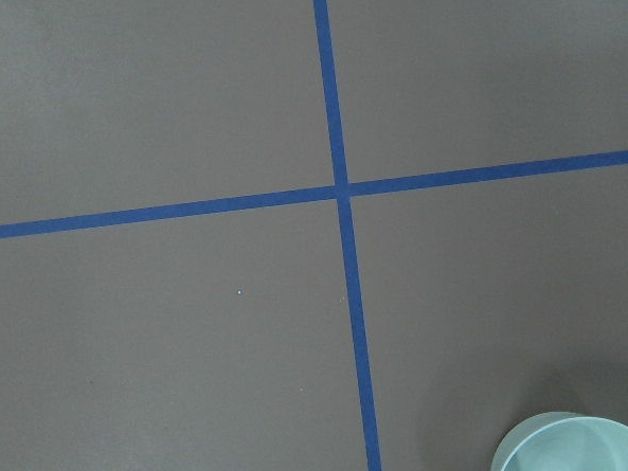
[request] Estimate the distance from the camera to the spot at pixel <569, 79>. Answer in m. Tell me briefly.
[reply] Roughly 0.360 metres from the viewpoint.
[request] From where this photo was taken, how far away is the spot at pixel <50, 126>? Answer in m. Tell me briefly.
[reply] Somewhere near 0.382 metres.
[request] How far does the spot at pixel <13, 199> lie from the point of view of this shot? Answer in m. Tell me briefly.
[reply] 0.384 metres from the camera.
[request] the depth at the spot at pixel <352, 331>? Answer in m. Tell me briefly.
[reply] Maybe 0.368 metres.
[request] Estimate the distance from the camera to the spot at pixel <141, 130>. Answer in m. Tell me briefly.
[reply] 0.378 metres or so.
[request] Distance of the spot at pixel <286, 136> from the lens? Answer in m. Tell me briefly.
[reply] Somewhere near 0.372 metres.
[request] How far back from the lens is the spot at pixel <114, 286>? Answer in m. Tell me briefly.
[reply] 0.379 metres.
